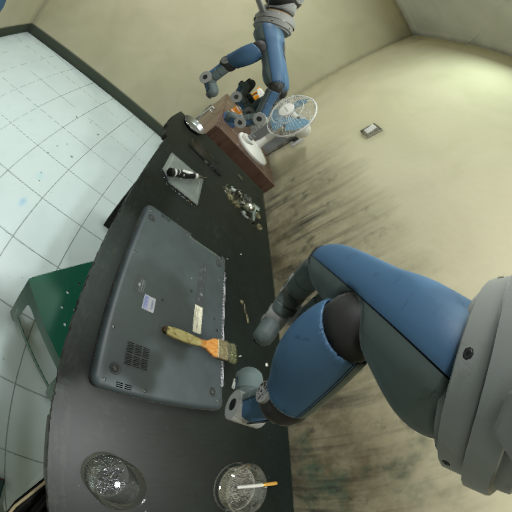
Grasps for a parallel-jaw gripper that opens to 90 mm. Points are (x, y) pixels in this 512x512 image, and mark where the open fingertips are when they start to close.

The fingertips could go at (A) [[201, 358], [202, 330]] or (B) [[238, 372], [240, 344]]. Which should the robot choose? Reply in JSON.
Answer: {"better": "A", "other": "misses"}

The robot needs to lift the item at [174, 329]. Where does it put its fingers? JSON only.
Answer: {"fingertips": [[200, 355], [201, 332]]}

